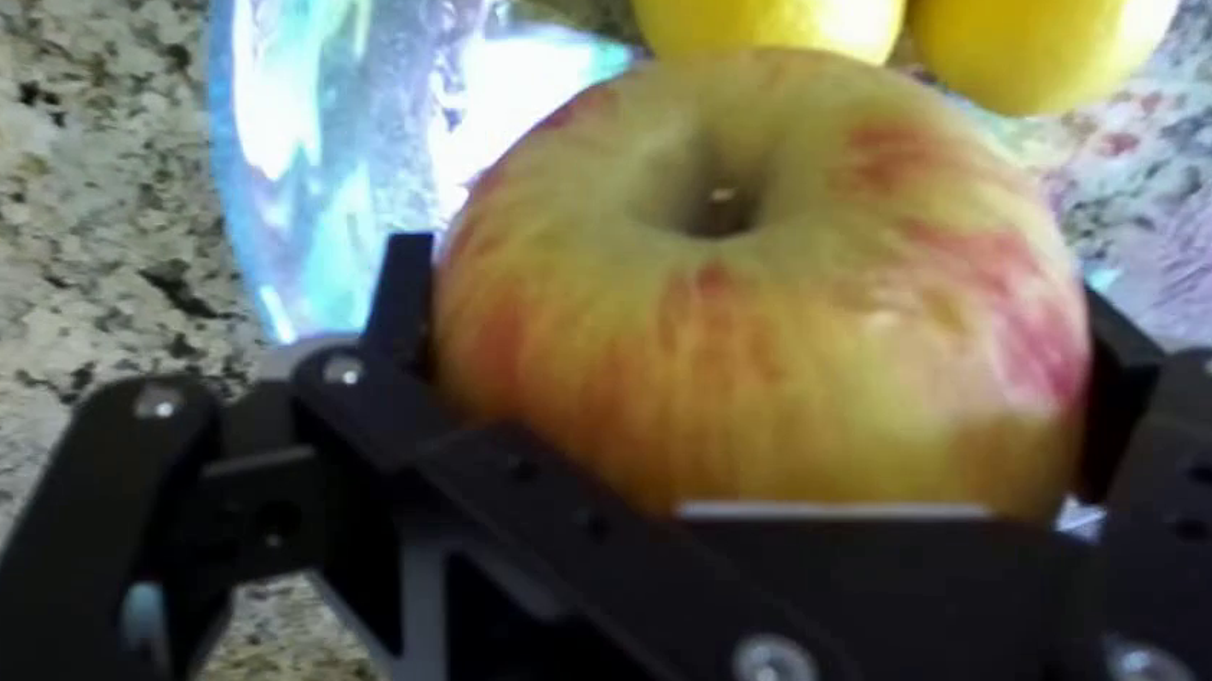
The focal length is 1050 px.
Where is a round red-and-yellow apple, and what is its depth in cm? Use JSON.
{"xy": [760, 291], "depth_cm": 11.4}
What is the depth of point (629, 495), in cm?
11.2
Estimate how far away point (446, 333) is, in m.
0.131
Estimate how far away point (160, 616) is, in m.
0.087
